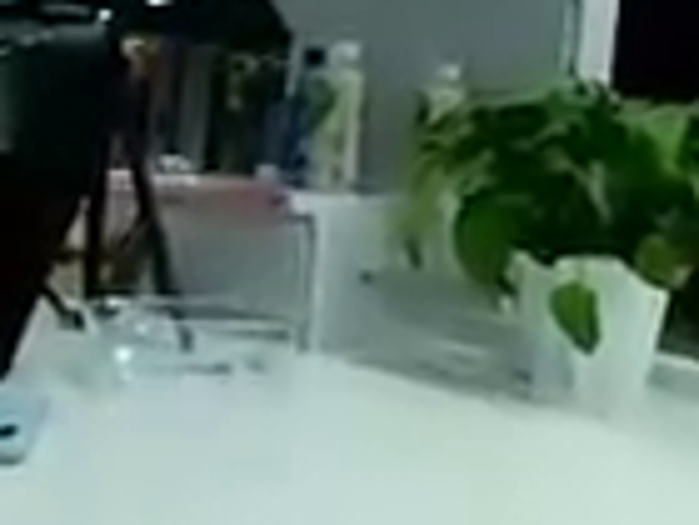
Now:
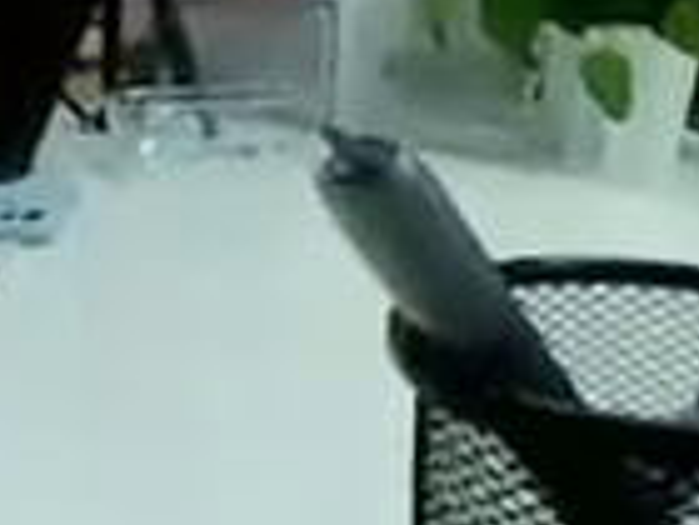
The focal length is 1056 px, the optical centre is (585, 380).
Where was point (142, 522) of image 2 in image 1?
out of view
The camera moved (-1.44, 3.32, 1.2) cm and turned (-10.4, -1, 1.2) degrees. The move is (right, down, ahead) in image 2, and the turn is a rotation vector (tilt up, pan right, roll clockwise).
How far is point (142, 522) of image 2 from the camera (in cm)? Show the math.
Match in image 1: out of view, so can't triangulate
Depth: about 28.7 cm
